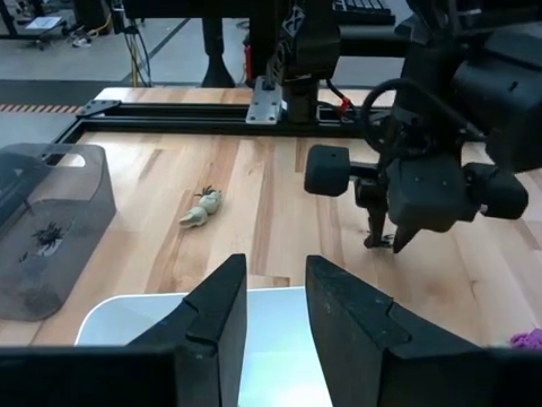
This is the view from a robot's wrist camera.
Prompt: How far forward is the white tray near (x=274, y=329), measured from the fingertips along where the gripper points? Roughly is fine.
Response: 14 centimeters from the fingertips.

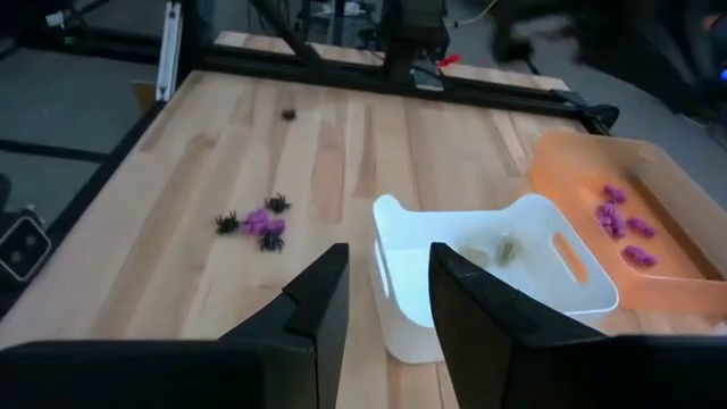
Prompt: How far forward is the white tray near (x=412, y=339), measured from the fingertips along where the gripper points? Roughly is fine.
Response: 13 centimeters from the fingertips.

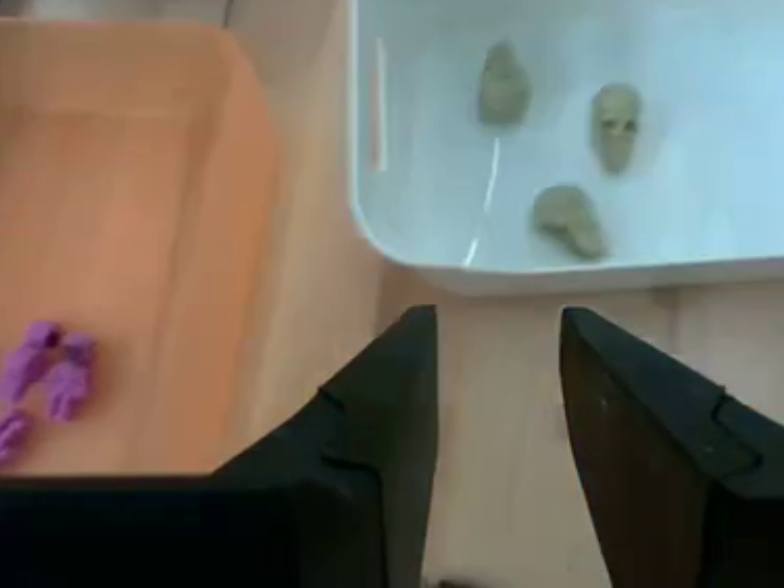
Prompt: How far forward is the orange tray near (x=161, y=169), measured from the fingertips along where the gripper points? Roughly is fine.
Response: 20 centimeters from the fingertips.

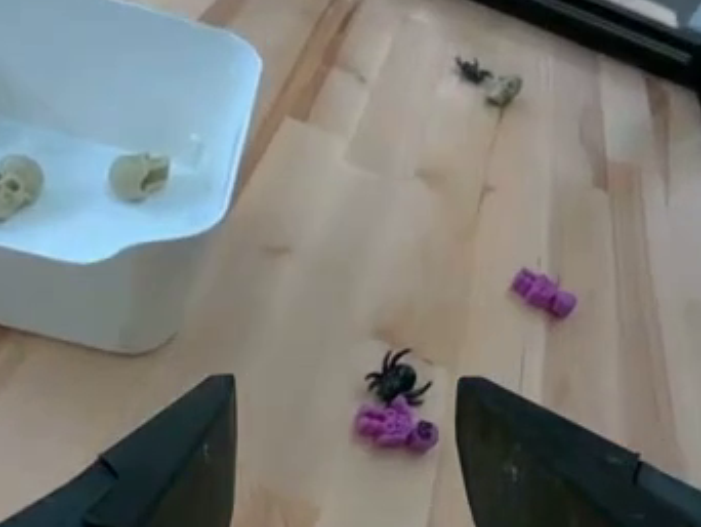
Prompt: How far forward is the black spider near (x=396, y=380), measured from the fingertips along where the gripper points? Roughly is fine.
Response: 17 centimeters from the fingertips.

